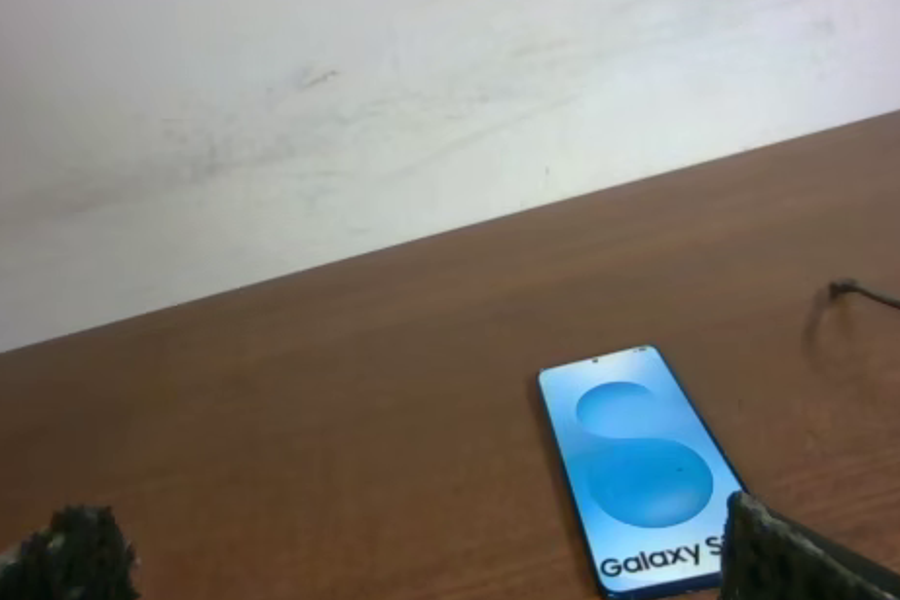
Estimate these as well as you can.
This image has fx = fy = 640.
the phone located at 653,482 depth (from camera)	0.297 metres
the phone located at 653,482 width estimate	0.073 metres
